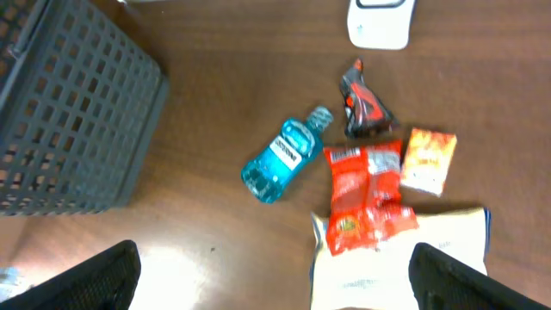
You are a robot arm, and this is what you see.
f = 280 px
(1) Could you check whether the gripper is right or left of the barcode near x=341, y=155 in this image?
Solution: left
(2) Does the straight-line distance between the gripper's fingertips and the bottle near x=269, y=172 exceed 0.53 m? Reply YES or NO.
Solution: NO
